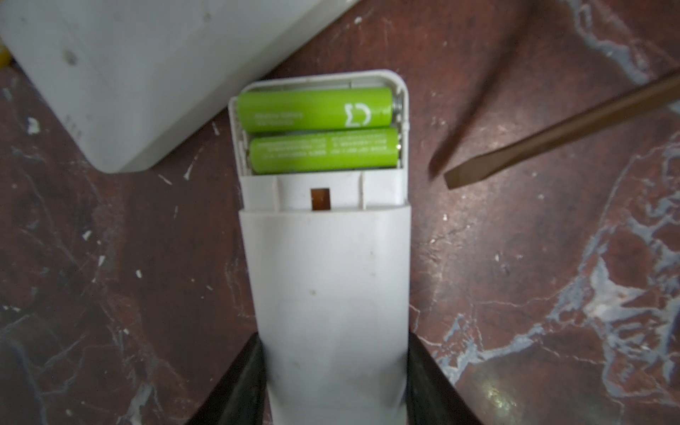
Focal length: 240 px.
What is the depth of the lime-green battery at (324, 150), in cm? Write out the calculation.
True size ≈ 4.3 cm
Edges: (249, 155), (400, 146)
Size in pixels = √((400 − 249)² + (155 − 146)²) = 151 px
Depth = focal length × true size ÷ size in pixels = 240 × 4.3 ÷ 151 = 6.8 cm
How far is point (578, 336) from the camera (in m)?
0.09
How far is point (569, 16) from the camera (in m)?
0.07
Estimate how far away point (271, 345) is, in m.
0.08
